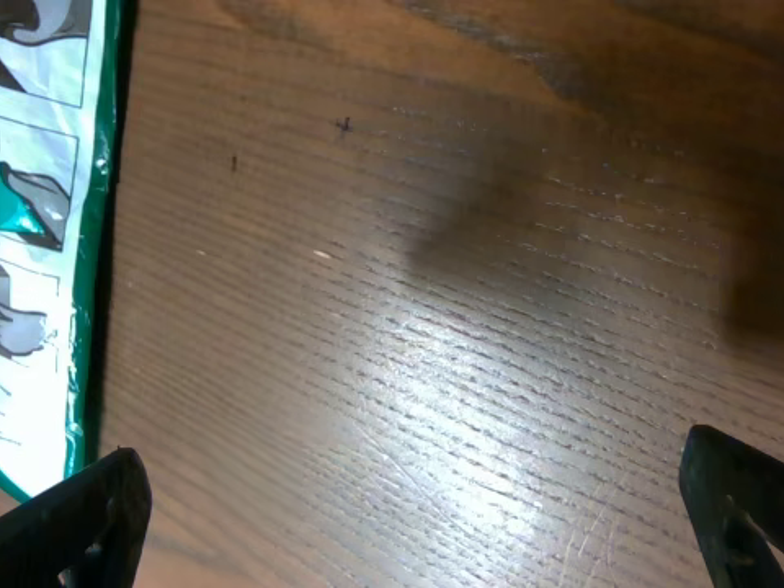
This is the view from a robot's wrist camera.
Input: Quick check: fingertips to the green packet, along the approach axis, how far?
a: 3.1 cm
b: 1.7 cm
c: 9.9 cm
d: 5.5 cm
Output: c
Input: In this wrist-cam shot, is the green packet right of the fingers?
a: Yes
b: No
Output: b
Input: Please report the up or down distance, in the wrist camera image, between the gripper's pointing line and the green packet.
a: 6.5 cm up
b: 6.5 cm down
Output: a
